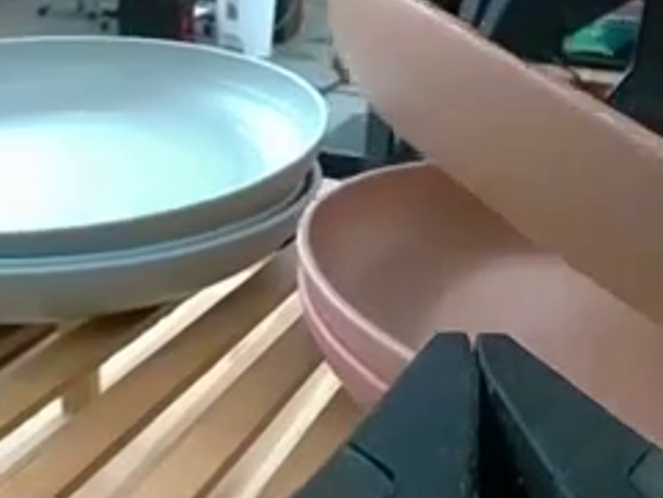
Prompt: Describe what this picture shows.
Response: Pale blue-grey dishes are stacked on a slatted wooden surface beside pink ones, one of which is tilted up, with a black gripper in front.

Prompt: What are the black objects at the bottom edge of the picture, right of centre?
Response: Gripper fingers

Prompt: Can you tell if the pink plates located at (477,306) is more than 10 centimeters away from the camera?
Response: Yes

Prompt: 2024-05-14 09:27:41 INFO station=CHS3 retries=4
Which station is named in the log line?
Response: CHS3

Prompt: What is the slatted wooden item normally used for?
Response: Holding or supporting things

